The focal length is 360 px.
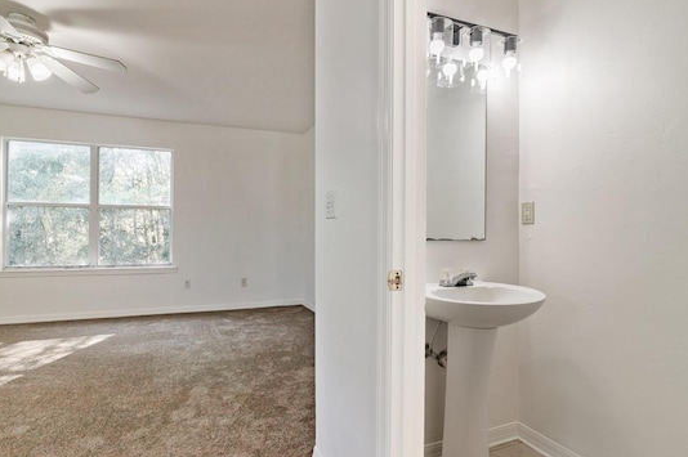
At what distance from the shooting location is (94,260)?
165 inches

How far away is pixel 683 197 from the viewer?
4.41 feet

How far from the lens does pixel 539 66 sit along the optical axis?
6.03 ft

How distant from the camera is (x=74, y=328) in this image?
3.67m

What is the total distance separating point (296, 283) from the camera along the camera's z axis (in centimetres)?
509

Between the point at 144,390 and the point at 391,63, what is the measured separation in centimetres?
242

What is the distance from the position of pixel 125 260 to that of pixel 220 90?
2.46m

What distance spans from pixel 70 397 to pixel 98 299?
2359 mm

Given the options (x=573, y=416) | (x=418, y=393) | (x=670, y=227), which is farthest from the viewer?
(x=573, y=416)

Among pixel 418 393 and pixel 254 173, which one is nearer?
pixel 418 393

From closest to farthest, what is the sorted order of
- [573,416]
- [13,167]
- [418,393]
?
[418,393] < [573,416] < [13,167]

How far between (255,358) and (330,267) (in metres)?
1.85

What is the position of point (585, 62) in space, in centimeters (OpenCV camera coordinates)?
(105, -72, 164)

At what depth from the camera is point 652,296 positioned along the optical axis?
1.43 meters

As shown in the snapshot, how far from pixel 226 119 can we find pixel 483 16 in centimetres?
338

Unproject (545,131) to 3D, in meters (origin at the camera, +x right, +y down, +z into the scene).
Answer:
(0.96, -0.47, 1.80)

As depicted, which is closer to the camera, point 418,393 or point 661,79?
point 418,393

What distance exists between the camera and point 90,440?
172 cm

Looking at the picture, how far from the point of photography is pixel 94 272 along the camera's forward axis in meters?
4.14

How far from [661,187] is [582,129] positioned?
0.40 metres

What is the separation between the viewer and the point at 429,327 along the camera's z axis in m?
1.70

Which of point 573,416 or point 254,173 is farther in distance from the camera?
point 254,173

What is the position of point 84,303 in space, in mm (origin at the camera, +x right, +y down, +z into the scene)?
(-3059, 878, 4111)
